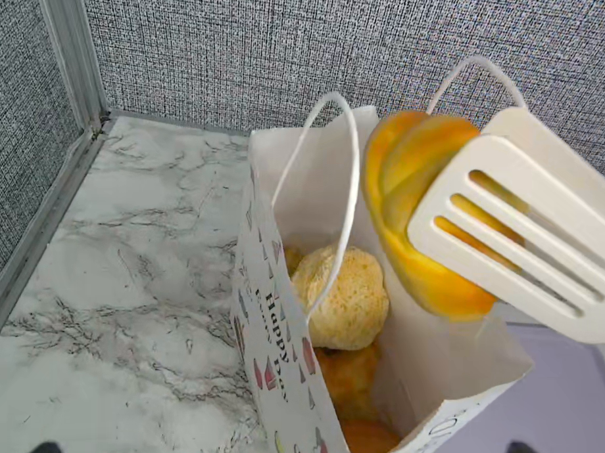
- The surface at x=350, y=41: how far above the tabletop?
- Measured up from the tabletop, the surface at x=350, y=41 is at 15.3 centimeters.
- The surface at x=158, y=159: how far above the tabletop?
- The surface at x=158, y=159 is 0.0 centimeters above the tabletop.
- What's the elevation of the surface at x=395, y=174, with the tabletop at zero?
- Relative to the tabletop, the height of the surface at x=395, y=174 is 35.3 centimeters.
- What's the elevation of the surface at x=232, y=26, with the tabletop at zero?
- Measured up from the tabletop, the surface at x=232, y=26 is at 14.8 centimeters.
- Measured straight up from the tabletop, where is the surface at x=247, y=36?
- Measured up from the tabletop, the surface at x=247, y=36 is at 13.7 centimeters.
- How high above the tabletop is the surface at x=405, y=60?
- Measured up from the tabletop, the surface at x=405, y=60 is at 13.7 centimeters.
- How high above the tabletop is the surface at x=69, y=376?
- Relative to the tabletop, the height of the surface at x=69, y=376 is 0.0 centimeters.
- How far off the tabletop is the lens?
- The camera is 48.2 centimeters above the tabletop.
